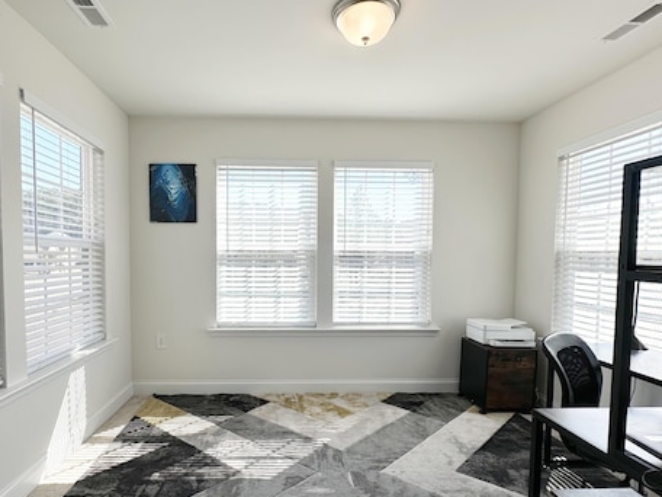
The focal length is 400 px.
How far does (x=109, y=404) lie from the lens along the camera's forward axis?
3.04 m

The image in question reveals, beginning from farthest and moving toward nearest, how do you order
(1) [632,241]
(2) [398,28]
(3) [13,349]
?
(2) [398,28], (3) [13,349], (1) [632,241]

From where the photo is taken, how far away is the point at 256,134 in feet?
12.2

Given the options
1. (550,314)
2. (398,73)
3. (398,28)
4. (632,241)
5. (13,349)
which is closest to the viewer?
(632,241)

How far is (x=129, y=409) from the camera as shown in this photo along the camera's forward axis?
320cm

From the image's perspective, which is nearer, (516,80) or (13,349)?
(13,349)

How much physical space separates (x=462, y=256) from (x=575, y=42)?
192 centimetres

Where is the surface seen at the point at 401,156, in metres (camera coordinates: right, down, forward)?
(0.64, -0.85, 3.93)

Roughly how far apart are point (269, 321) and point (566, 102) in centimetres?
308

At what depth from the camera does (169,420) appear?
301 centimetres

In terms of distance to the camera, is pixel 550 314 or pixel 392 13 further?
pixel 550 314

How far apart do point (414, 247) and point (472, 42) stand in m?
1.86

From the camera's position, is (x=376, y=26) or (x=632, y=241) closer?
(x=632, y=241)

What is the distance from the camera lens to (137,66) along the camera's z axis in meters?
2.66

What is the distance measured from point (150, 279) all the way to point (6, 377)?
1.79 metres

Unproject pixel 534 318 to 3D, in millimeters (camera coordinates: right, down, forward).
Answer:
(1798, 644, 3765)

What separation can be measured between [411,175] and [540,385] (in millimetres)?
2207

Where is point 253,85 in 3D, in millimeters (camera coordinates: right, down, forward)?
(-593, -1205, 3018)

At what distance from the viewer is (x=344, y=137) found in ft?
12.7

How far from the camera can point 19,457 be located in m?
1.94

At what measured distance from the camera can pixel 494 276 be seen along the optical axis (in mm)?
4074

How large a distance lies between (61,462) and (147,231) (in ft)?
6.55

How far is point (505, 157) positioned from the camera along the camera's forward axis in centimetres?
410
